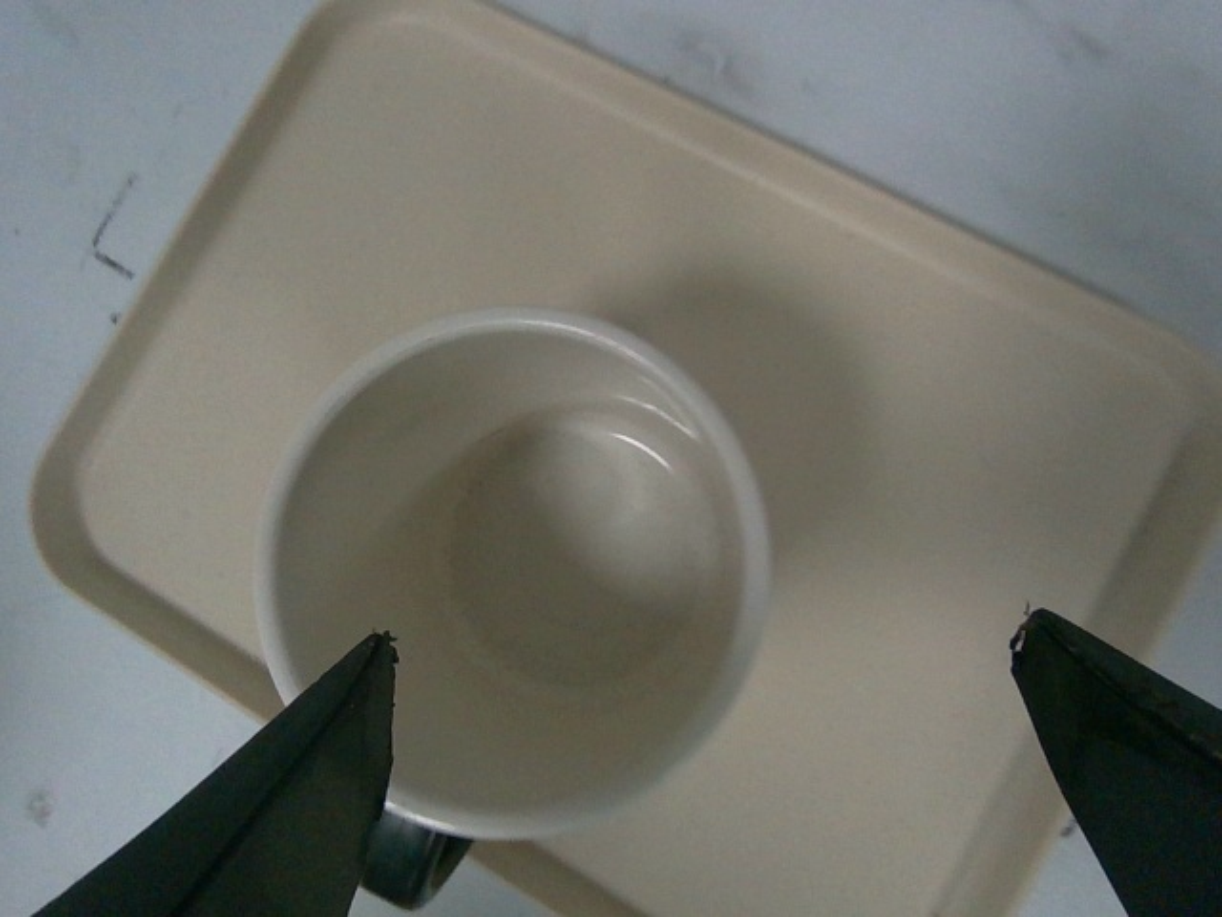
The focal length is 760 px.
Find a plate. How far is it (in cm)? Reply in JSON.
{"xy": [917, 478], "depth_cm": 20.8}
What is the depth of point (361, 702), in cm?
8.9
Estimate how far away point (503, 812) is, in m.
0.130
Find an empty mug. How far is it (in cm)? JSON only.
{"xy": [518, 566], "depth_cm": 21.9}
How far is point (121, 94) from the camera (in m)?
0.254
